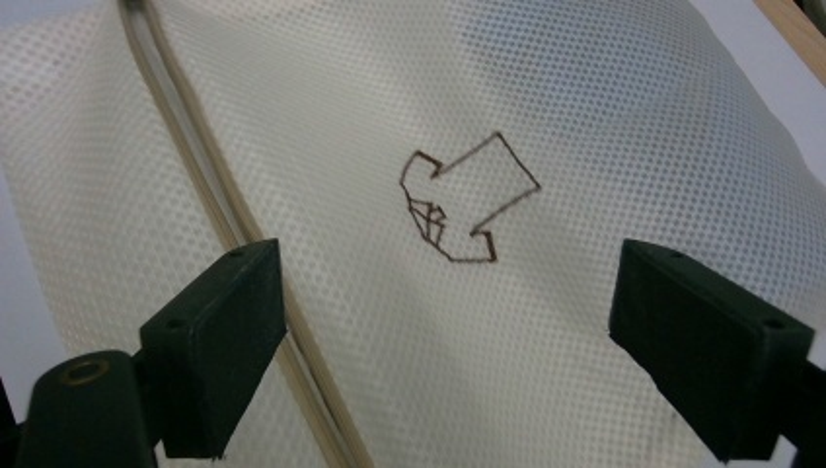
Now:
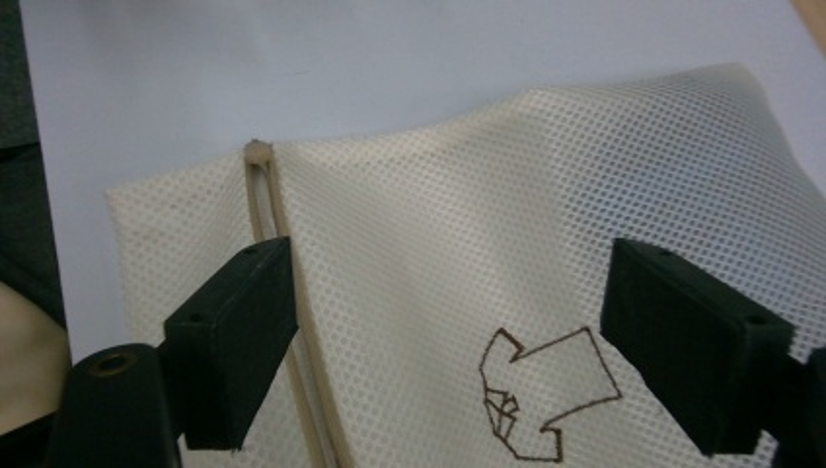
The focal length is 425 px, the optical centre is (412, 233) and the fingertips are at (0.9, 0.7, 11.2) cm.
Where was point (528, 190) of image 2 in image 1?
[423, 21]
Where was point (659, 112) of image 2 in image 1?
out of view
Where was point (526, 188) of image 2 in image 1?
[420, 20]
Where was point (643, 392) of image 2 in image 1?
[559, 180]
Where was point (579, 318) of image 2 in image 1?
[489, 125]
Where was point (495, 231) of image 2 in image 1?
[397, 64]
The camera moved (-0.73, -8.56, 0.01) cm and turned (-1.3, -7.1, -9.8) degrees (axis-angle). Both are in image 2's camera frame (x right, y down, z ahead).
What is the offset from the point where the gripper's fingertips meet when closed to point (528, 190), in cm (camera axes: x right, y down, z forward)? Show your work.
Match in image 1: (423, 21)
Lens distortion: small
Without the rotation = (423, 21) rotated by (1.3, 7.1, 9.8) degrees = (514, 15)
Parallax in y = 15 - 190 = -175 px
Pixels from centre = 15 - 233 = -218 px
Depth = (focal length * move down - pixels from centre * move ahead) / parallax = (425 * (-8.56) - (-218) * 0.01) / (-175) = (-3638 - (-2.18)) / (-175) = -3635.82 / (-175) = 20.8 cm
Right of the camera = (x - centre x) * depth / focal length = (528 - 412) * 20.8 / 425 = 5.7 cm
Down from the camera = (y - centre y) * depth / focal length = (190 - 233) * 20.8 / 425 = -2.1 cm
Offset = (right, down, depth) - fingertips = (5.7, -2.1, 20.8) - (0.9, 0.7, 11.2) = (4.8, -2.8, 9.6) cm
Would the fingertips close on that exact spot? no
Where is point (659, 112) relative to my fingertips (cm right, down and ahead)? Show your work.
Match in image 1: out of view, so can't triangulate
Depth ≈ 21.2 cm
Right of the camera = (x - centre x) * depth / focal length = (659 - 412) * 21.2 / 425 = 12.3 cm
Down from the camera = (y - centre y) * depth / focal length = (112 - 233) * 21.2 / 425 = -6.0 cm
Offset = (right, down, depth) - fingertips = (12.3, -6.0, 21.2) - (0.9, 0.7, 11.2) = (11.4, -6.7, 10.0) cm
Would the fingertips close on that exact spot? no
